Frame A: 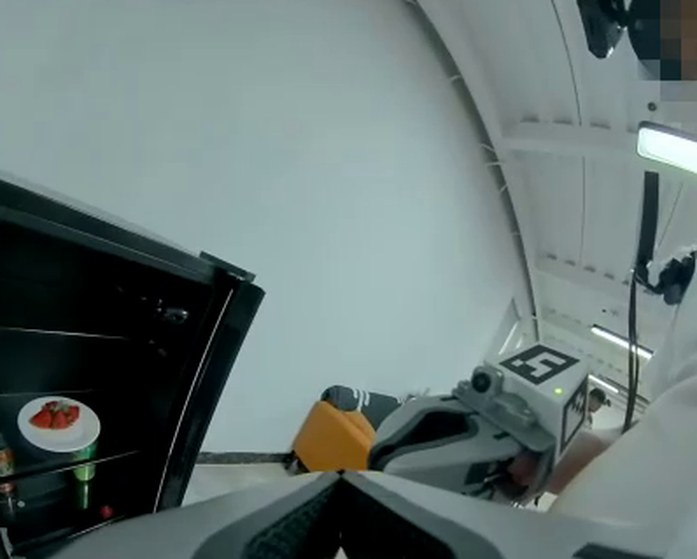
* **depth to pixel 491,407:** 18.0 centimetres
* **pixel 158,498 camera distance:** 36.2 centimetres
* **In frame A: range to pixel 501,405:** 17.3 centimetres
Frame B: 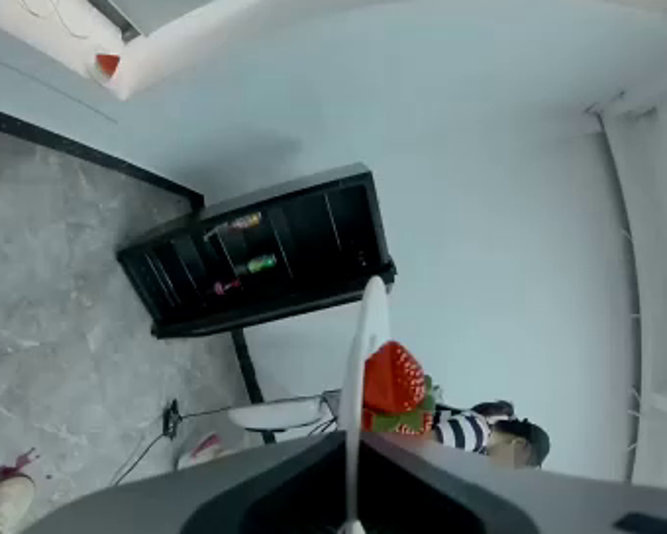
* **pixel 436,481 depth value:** 6.6 centimetres
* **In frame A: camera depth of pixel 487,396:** 18.6 centimetres
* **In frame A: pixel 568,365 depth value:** 18.1 centimetres
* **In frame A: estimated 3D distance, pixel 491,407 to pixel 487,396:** 0.9 centimetres
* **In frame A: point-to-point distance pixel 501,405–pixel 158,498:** 67.1 centimetres
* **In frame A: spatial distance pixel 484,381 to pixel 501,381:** 1.5 centimetres
